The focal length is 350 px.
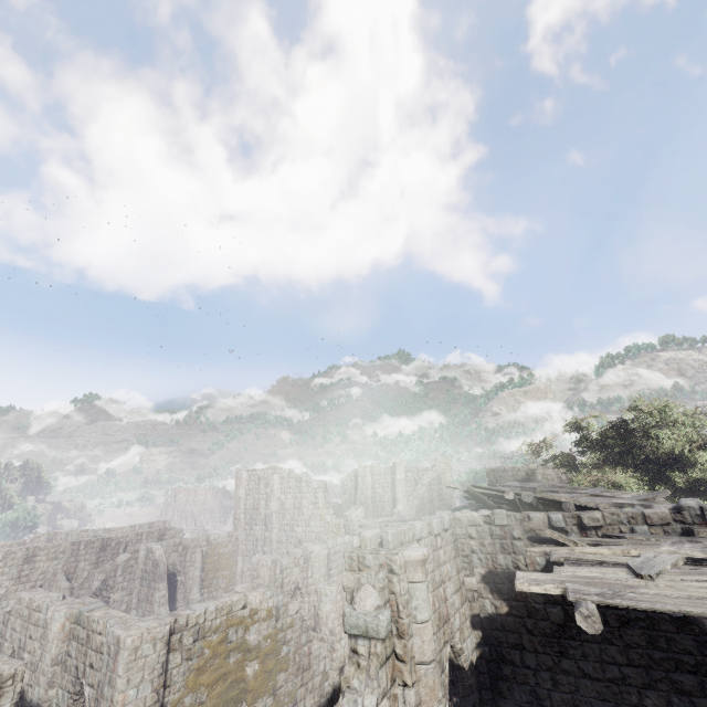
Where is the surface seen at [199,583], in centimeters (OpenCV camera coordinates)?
(-1364, 2038, 3128)

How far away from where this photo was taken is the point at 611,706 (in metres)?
9.19

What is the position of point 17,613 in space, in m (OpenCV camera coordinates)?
(-15.25, 11.80, 16.03)

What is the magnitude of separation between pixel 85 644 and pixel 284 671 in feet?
25.2

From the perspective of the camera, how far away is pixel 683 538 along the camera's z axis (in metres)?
8.80

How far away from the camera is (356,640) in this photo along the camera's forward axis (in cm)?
664

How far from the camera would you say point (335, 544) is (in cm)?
2702

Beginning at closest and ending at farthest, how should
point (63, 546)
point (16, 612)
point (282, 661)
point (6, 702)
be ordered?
point (6, 702) < point (282, 661) < point (16, 612) < point (63, 546)

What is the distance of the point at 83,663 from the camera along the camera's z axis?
1217 centimetres

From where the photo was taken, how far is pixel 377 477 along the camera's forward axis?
39.9 m

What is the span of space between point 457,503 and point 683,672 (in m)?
52.3

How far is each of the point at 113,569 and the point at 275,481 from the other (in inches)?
549

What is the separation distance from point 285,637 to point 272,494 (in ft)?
66.6

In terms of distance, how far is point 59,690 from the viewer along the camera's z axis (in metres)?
12.6

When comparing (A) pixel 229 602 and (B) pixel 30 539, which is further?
(B) pixel 30 539

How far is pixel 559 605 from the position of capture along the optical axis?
1029 cm

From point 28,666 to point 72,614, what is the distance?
3.77m

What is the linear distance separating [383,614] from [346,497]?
1452 inches

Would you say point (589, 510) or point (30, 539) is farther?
point (30, 539)

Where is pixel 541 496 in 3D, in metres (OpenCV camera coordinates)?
(6.30, 4.79, 11.83)

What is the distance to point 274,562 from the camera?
21.5 m

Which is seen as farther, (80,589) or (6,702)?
(80,589)

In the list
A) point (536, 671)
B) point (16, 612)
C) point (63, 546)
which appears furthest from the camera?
point (63, 546)
